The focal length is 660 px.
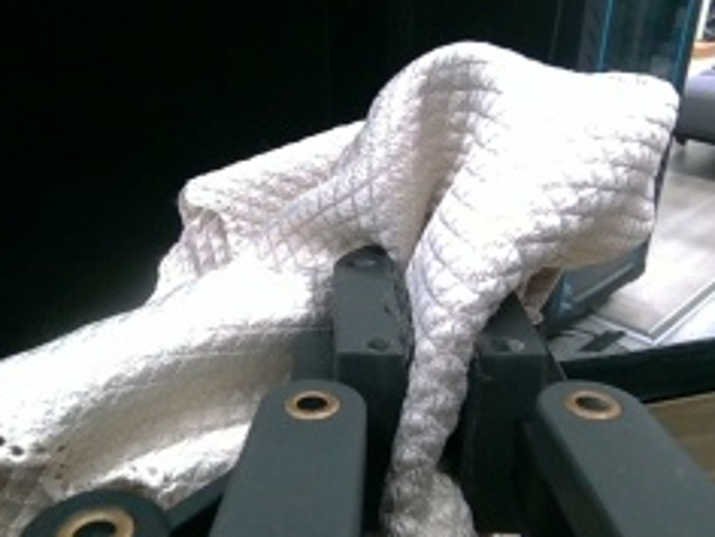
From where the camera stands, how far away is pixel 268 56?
130.5cm

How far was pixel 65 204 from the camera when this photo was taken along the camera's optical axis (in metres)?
1.098

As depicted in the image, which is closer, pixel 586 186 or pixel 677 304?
pixel 586 186

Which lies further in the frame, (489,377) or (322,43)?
(322,43)

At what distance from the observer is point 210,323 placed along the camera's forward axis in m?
0.101

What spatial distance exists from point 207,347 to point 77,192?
111.0 centimetres

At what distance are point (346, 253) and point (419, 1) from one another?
1.523m

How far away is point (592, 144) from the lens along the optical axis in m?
0.088

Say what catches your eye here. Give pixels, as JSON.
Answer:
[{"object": "cloth", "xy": [477, 162]}]

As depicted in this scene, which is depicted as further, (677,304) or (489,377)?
(677,304)

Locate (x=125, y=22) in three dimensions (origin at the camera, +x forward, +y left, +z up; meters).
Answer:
(1.086, 0.384, 0.407)

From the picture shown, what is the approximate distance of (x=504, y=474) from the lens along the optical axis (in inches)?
3.23

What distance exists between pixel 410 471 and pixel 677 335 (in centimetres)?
201.0

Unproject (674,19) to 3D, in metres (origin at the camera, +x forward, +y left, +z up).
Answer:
(1.749, -0.848, 0.665)

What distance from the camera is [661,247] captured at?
2405 mm

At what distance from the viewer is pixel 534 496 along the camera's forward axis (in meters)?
0.077

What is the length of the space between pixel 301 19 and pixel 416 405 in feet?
4.466

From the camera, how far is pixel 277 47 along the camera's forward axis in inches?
51.77
